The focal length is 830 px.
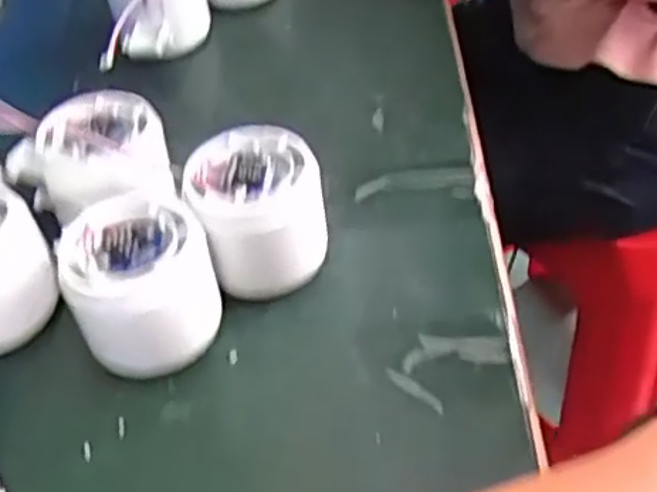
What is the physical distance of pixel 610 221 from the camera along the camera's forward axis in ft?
2.50

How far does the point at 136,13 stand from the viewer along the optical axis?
1.609 feet

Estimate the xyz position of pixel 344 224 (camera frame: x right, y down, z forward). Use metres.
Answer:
(0.007, -0.010, 0.386)

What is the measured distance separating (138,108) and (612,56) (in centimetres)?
42.9

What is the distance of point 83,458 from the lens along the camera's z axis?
1.021 ft

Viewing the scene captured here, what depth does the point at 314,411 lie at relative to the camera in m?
0.32

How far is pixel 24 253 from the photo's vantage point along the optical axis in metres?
0.34

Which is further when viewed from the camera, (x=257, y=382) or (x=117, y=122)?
(x=117, y=122)

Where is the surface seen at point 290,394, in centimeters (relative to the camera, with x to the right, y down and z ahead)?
(-1.5, 5.8, 32.3)

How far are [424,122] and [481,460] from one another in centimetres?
19.7

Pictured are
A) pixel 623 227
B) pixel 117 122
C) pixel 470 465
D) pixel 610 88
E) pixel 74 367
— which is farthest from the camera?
pixel 623 227

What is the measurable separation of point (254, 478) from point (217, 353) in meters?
0.06

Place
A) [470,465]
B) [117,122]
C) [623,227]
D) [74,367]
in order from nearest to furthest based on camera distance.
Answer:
[470,465]
[74,367]
[117,122]
[623,227]

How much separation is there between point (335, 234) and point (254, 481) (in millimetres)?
125

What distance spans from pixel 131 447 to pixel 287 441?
6.0cm

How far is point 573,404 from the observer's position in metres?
1.07

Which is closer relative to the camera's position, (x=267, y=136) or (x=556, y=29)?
(x=267, y=136)

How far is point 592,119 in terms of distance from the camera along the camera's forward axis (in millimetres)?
689

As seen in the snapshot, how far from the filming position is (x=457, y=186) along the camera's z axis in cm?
40.2

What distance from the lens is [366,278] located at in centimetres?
36.4

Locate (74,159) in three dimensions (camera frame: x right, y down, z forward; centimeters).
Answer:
(-11.3, -3.9, 36.5)

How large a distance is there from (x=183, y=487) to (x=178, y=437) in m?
0.02

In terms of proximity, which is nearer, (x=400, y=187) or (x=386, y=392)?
(x=386, y=392)
